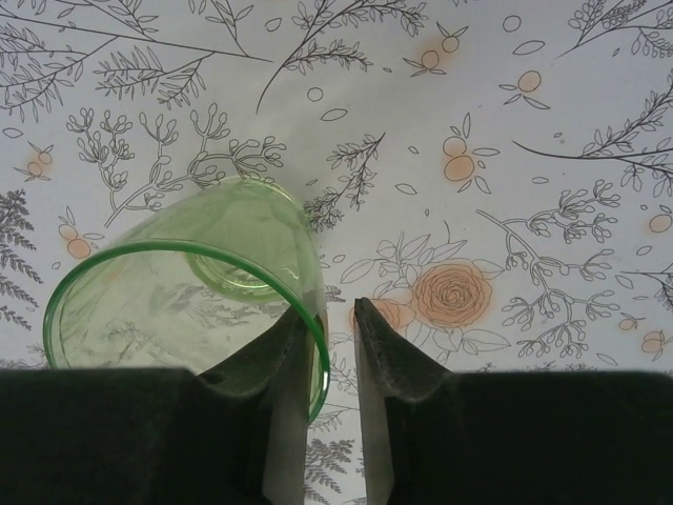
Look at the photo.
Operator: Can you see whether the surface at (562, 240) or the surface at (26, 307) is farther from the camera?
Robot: The surface at (26, 307)
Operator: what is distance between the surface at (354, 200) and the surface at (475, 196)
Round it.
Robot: 2 in
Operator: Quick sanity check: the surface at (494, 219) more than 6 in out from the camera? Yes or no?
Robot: Yes
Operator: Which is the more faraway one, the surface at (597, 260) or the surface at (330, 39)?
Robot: The surface at (597, 260)
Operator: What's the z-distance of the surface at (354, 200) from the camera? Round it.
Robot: 8 in
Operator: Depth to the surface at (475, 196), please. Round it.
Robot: 7 in
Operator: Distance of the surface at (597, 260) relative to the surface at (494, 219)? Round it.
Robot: 2 in
